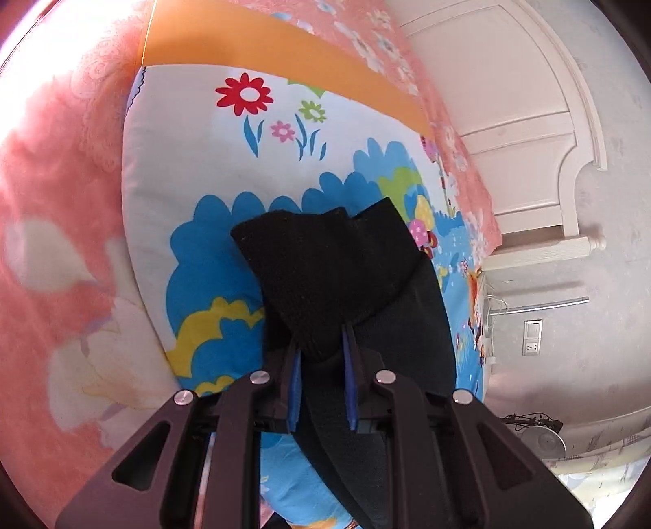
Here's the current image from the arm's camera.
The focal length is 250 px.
[INFO] point x=293, y=185 camera depth: 15.7 cm
[INFO] point x=468, y=240 depth value: 51.5 cm
[INFO] point x=332, y=377 depth value: 10.9 cm
[INFO] point x=332, y=377 distance from point x=293, y=185: 11.8 cm
[INFO] point x=459, y=293 z distance from camera: 40.4 cm
